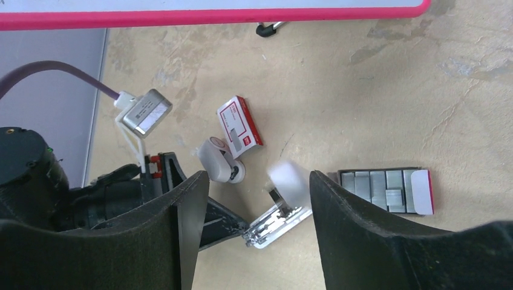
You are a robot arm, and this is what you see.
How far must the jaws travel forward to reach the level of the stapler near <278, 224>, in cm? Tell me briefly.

2.7 cm more.

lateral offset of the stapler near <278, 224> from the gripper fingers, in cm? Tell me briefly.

Roughly 1.9 cm right for the stapler near <278, 224>.

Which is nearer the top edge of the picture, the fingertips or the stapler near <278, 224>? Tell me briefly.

The fingertips are closer to the top edge than the stapler near <278, 224>.

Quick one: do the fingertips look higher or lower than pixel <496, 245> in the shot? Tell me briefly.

The fingertips are higher in the shot.

